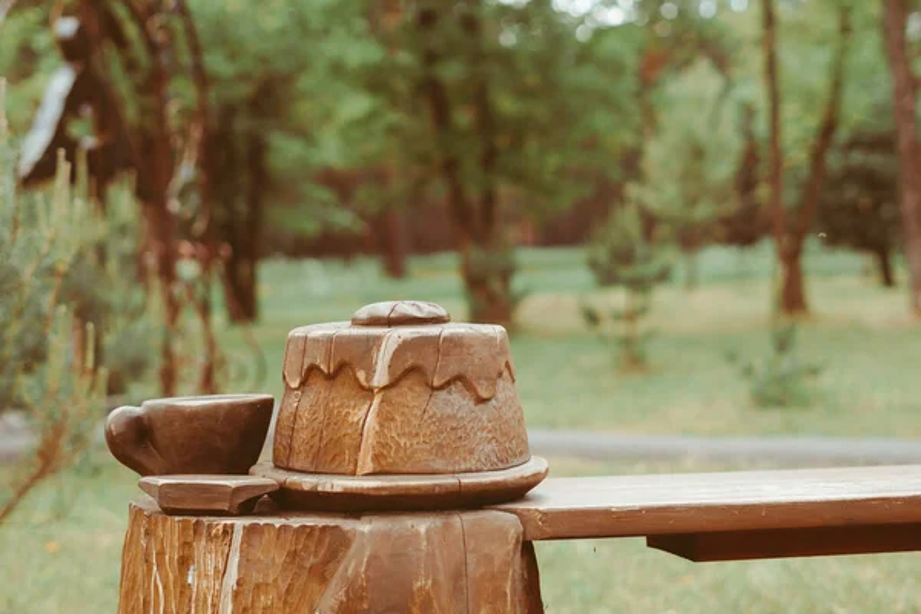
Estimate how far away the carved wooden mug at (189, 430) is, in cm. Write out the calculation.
Opposite edges: (104, 437), (267, 433)
Actual size ≈ 34.8 cm
Size in pixels = sqrt((267 - 104)^2 + (437 - 433)^2) = 163 px
Focal length ≈ 1040 px
Depth = focal length * actual size / size in pixels = 1040 * 34.8 / 163 = 222.0 cm
